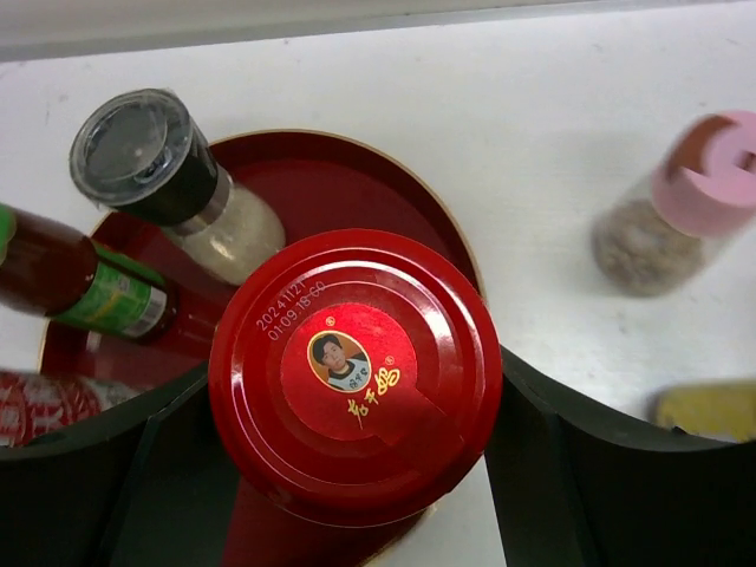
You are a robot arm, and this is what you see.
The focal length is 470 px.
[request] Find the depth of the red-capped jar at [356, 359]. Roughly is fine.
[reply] Around 0.10 m.
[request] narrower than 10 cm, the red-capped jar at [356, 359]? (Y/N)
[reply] Y
